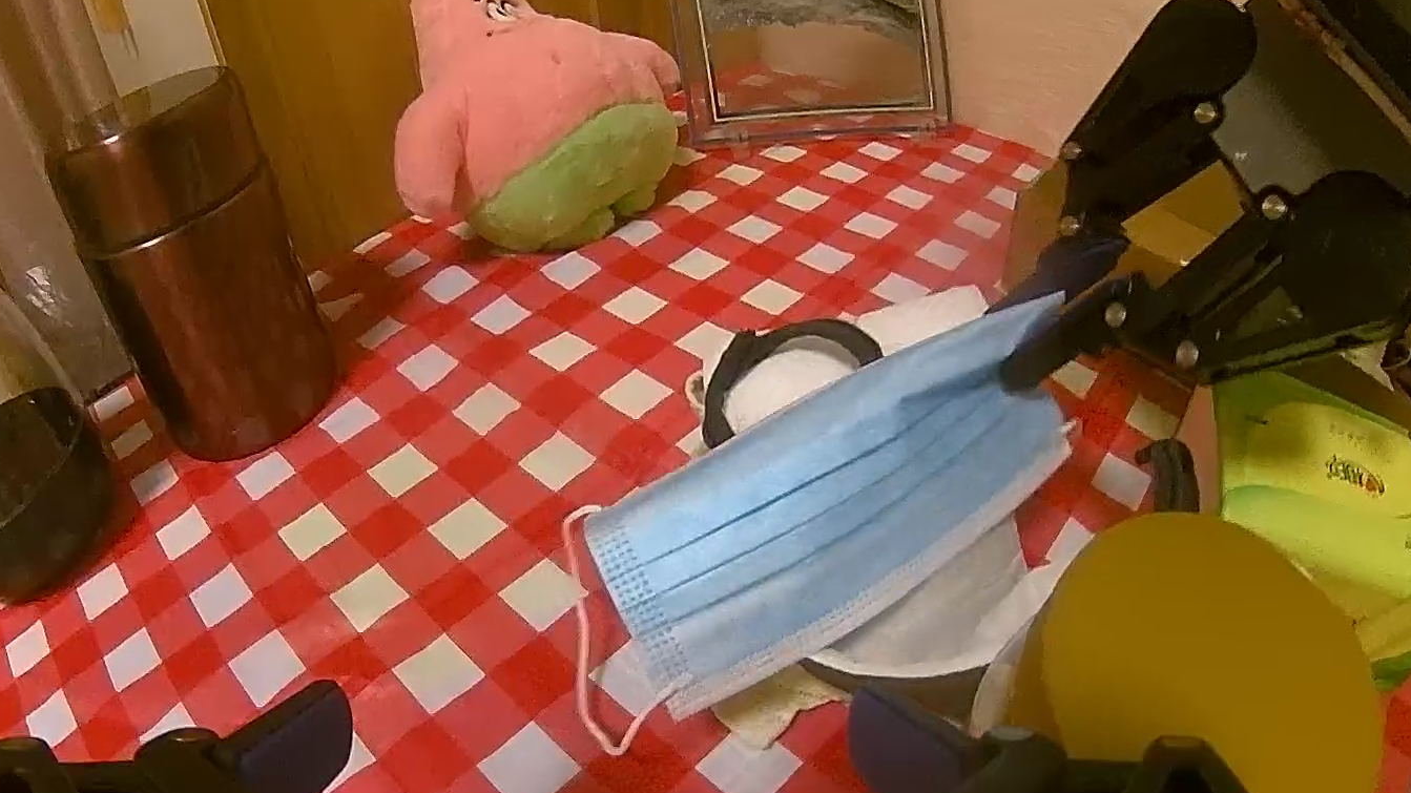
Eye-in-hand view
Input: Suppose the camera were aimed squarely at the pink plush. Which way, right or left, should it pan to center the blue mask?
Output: Right.
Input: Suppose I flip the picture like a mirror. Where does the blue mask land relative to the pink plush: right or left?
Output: Left.
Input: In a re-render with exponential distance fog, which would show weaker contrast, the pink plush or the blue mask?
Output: The pink plush.
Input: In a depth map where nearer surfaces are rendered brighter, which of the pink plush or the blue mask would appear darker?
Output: The pink plush.
